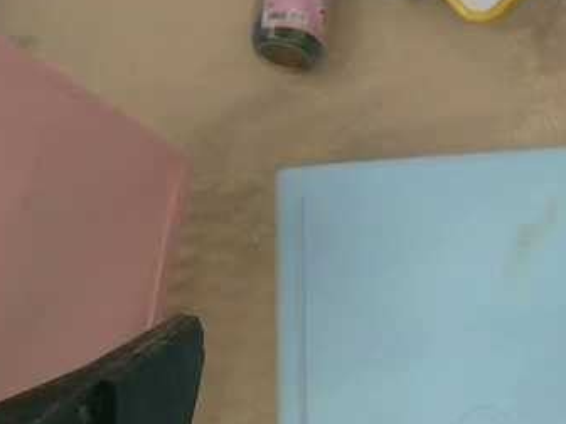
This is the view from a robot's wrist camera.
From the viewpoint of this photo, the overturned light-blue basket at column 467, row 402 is 11.2 inches away.
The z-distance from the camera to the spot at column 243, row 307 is 16.2 inches.
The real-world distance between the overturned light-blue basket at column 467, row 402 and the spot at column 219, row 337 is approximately 6.8 inches.
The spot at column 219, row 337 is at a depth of 16.1 inches.
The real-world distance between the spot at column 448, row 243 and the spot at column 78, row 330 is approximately 6.6 inches.
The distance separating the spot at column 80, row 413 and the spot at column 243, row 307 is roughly 12.4 inches.
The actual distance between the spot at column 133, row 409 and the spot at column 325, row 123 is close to 13.0 inches.
